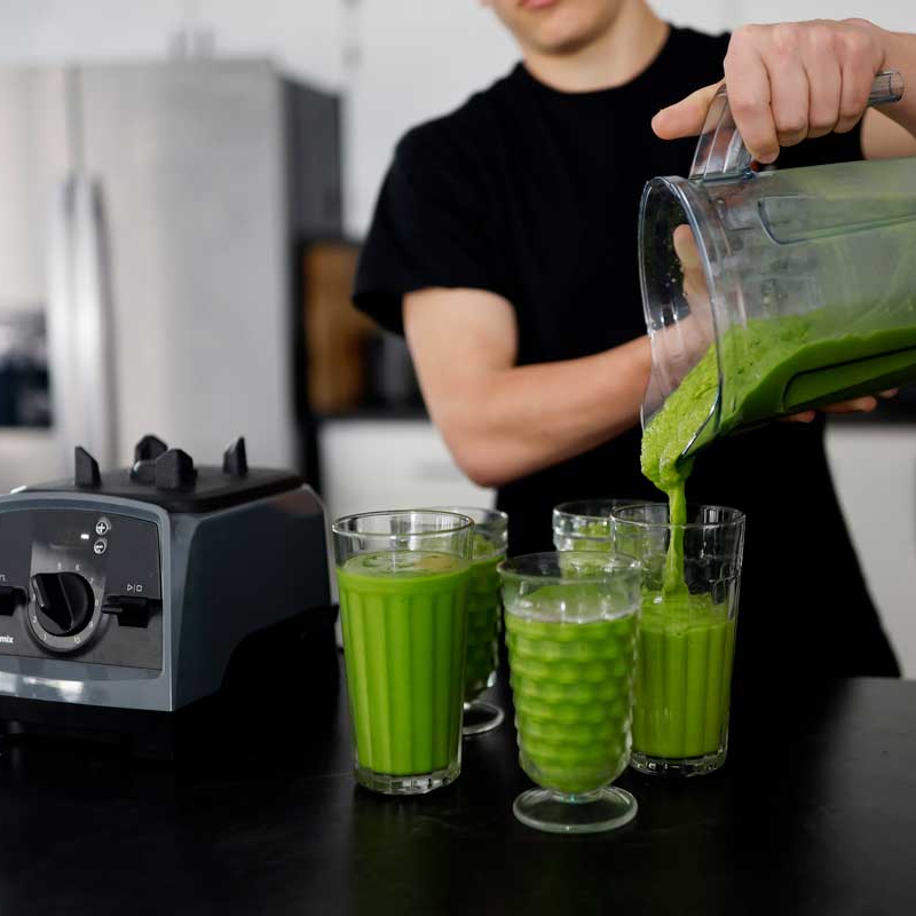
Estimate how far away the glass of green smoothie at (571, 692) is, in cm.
77.1
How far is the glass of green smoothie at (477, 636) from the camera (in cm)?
93.9
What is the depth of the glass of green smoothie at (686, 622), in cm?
82.7
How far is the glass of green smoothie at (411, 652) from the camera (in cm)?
81.4
